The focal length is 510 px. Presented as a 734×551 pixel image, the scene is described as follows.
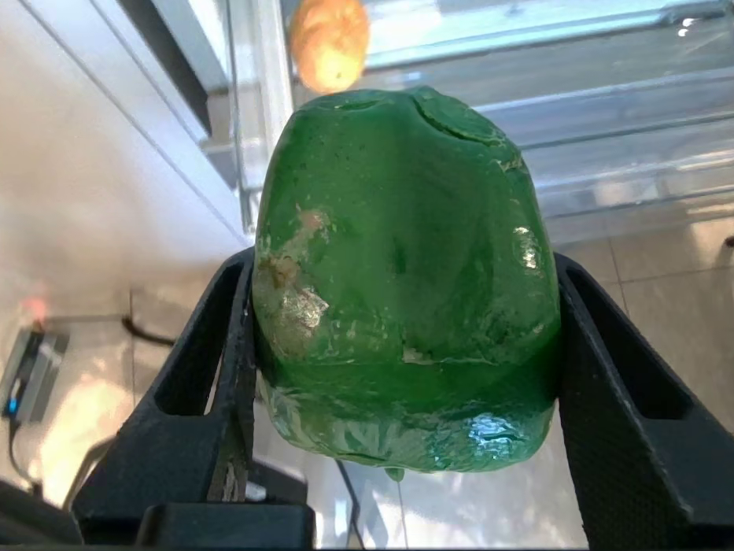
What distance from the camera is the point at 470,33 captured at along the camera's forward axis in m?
0.518

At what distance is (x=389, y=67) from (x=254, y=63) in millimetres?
178

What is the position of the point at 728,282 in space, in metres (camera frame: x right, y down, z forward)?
(0.872, 0.016, 1.227)

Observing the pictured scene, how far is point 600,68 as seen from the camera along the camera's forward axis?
0.547m

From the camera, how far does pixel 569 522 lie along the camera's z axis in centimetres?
117.7

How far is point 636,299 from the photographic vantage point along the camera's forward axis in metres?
1.243

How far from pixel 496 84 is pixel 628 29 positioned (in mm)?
141

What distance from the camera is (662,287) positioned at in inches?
48.81

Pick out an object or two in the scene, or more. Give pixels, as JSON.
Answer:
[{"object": "ribbed floor", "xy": [626, 113]}, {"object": "pepper", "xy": [407, 271]}]

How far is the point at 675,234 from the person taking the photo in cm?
124.8

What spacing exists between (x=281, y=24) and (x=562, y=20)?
0.287 m

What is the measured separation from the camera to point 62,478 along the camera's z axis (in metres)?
1.254

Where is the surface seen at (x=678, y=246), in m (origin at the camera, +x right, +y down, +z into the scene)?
(0.761, -0.070, 1.246)

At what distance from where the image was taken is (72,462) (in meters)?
1.254

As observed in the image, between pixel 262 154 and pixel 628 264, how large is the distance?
1131mm
